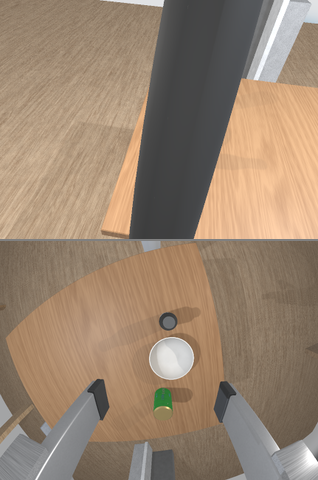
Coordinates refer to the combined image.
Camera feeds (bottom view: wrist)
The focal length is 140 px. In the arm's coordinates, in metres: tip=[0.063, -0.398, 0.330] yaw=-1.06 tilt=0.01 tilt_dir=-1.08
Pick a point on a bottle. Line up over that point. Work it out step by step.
Bottle: pixel (168, 321)
Spot straight below the gripper: (161, 327)
Offset right in the image ≈ 0.015 m
Offset up in the image ≈ 0.029 m
Image right, in the arm's axes = (cos(yaw), sin(yaw)) = (cos(-1.06), sin(-1.06)) = (0.489, -0.872)
Image up, in the arm's axes = (-sin(yaw), cos(yaw)) = (0.872, 0.489)
Move = offset right * image right + offset up * image up = 0.015 * (0.489, -0.872) + 0.029 * (0.872, 0.489) = (0.033, 0.001) m
Target = tip + move = (0.063, -0.398) + (0.033, 0.001) = (0.096, -0.397) m
Distance to move = sqrt(0.033^2 + 0.001^2) = 0.033 m
Already lined up (within 0.02 m)? 0.033 >= 0.02, so no
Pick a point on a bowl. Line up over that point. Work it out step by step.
Bowl: pixel (171, 358)
Spot straight below the gripper: (161, 327)
Offset right in the image ≈ 0.037 m
Offset up in the image ≈ -0.109 m
Image right, in the arm's axes = (cos(yaw), sin(yaw)) = (cos(-1.06), sin(-1.06)) = (0.489, -0.872)
Image up, in the arm's axes = (-sin(yaw), cos(yaw)) = (0.872, 0.489)
Move = offset right * image right + offset up * image up = 0.037 * (0.489, -0.872) + (-0.109) * (0.872, 0.489) = (-0.077, -0.086) m
Target = tip + move = (0.063, -0.398) + (-0.077, -0.086) = (-0.014, -0.484) m
Distance to move = sqrt((-0.077)^2 + (-0.086)^2) = 0.115 m
Already lined up (within 0.02 m)? 0.115 >= 0.02, so no
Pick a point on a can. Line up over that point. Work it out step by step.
Can: pixel (163, 404)
Spot straight below the gripper: (161, 327)
Offset right in the image ≈ 0.008 m
Offset up in the image ≈ -0.230 m
Image right, in the arm's axes = (cos(yaw), sin(yaw)) = (cos(-1.06), sin(-1.06)) = (0.489, -0.872)
Image up, in the arm's axes = (-sin(yaw), cos(yaw)) = (0.872, 0.489)
Move = offset right * image right + offset up * image up = 0.008 * (0.489, -0.872) + (-0.230) * (0.872, 0.489) = (-0.197, -0.119) m
Target = tip + move = (0.063, -0.398) + (-0.197, -0.119) = (-0.134, -0.517) m
Distance to move = sqrt((-0.197)^2 + (-0.119)^2) = 0.230 m
Already lined up (within 0.02 m)? 0.230 >= 0.02, so no
